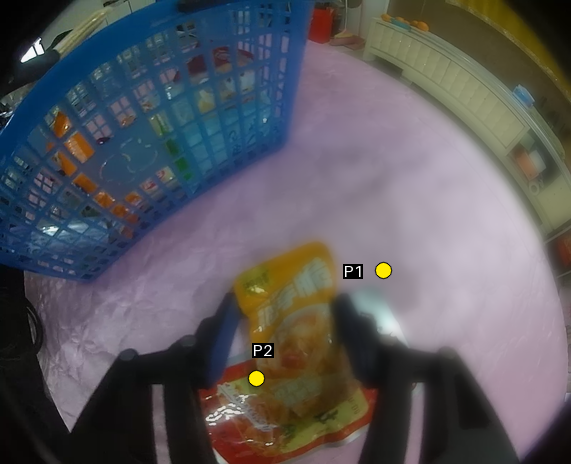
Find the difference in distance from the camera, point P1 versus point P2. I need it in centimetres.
2.8 cm.
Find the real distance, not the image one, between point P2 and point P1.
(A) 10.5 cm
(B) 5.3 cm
A
